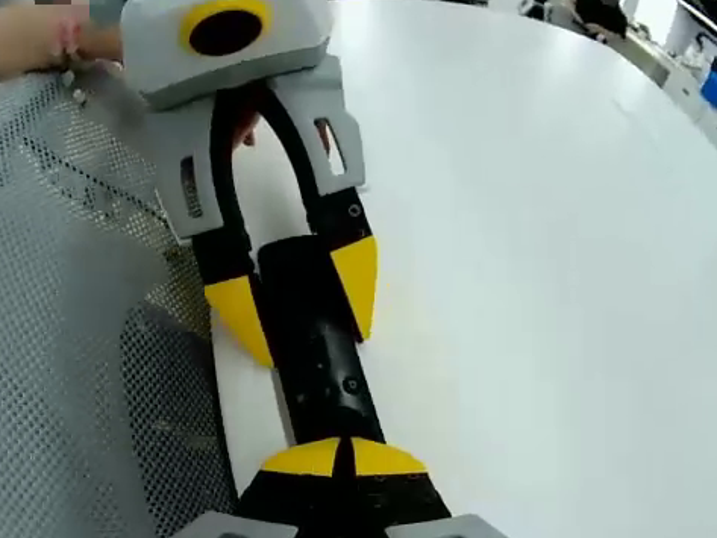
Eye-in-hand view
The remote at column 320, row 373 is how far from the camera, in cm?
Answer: 14.2 centimetres
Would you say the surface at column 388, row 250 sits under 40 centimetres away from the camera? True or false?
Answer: True
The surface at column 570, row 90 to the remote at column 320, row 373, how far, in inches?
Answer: 18.7 inches
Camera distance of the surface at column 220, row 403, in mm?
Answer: 137 millimetres
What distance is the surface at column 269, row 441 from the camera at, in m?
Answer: 0.129 metres
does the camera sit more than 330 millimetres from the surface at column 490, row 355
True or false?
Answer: False
